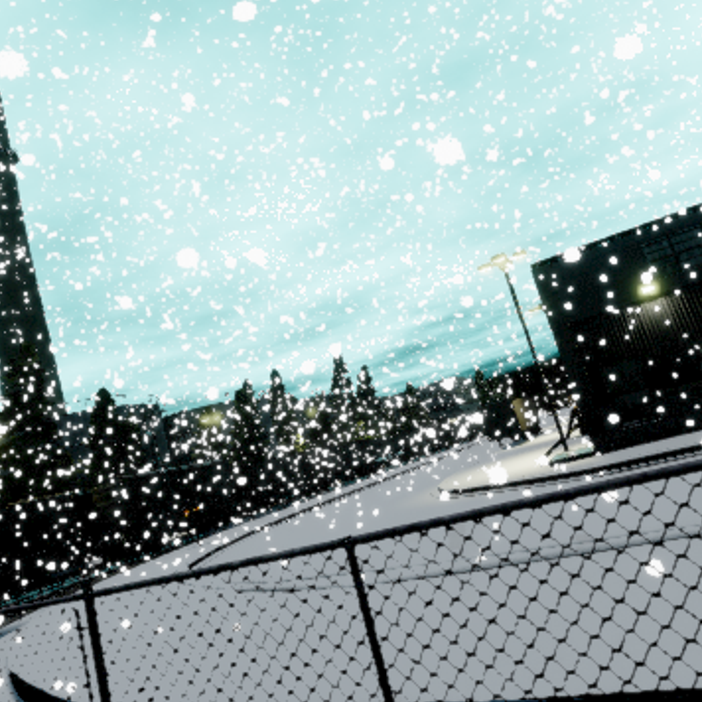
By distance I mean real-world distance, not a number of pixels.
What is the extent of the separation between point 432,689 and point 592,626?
1837 mm

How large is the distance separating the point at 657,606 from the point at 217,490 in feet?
138

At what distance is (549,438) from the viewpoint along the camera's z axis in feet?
151

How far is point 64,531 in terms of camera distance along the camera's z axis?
37.9 meters

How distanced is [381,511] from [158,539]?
55.8 ft

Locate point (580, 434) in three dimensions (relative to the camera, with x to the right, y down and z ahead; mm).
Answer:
(15944, 5787, 44498)

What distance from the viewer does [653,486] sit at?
15976 mm

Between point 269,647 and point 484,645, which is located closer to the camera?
point 484,645

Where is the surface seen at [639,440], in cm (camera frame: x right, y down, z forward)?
(1086, 336, 2414)

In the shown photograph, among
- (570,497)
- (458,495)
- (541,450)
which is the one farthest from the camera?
(541,450)

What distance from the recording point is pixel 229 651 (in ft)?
32.6

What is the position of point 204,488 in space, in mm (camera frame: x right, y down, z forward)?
(-10371, 9597, 44821)

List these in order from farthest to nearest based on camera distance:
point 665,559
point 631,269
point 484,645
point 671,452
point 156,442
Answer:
point 156,442 → point 631,269 → point 671,452 → point 665,559 → point 484,645

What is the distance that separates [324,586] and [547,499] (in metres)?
11.4

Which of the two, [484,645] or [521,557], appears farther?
[521,557]

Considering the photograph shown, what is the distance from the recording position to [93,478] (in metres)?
55.7

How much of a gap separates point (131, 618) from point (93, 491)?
25235mm

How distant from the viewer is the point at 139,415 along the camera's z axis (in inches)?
2538

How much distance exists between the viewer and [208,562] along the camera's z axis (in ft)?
92.5

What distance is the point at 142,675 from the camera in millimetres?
9999

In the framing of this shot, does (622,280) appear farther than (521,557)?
Yes

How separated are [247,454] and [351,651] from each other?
66.1 metres

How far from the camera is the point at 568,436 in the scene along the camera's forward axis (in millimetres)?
43449
